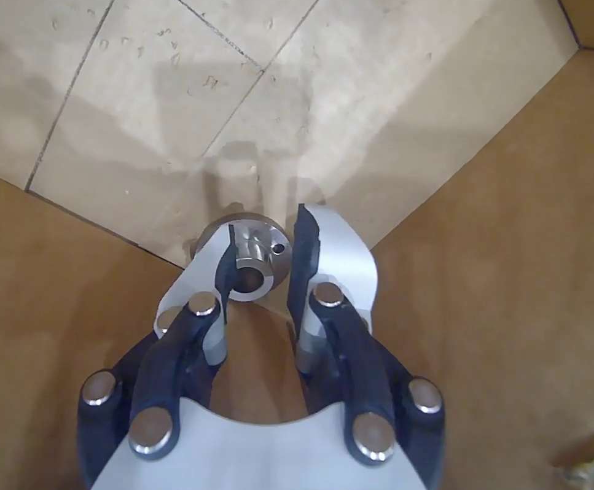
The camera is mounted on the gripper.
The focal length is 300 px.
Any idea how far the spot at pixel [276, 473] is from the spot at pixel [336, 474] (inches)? Roughly 0.4 in in a straight line.
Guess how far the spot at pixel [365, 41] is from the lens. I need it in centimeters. The camera is 14.1 cm from the spot at pixel [365, 41].
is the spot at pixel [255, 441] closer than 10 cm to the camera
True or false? true
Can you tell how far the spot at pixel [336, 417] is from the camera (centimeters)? Depth: 6.4 cm.
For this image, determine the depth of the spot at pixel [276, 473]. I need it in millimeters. 55 mm or so.
